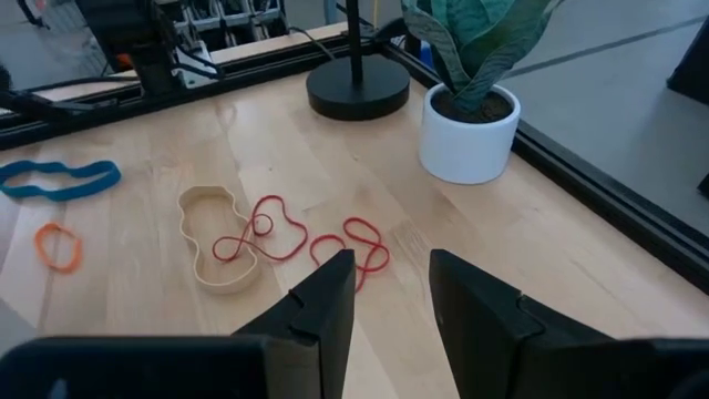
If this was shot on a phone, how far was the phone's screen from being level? 46 degrees.
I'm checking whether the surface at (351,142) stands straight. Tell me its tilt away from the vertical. 90 degrees.
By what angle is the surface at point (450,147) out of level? 89 degrees.
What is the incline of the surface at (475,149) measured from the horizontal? 90 degrees.
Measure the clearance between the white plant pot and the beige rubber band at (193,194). 7.8 inches.
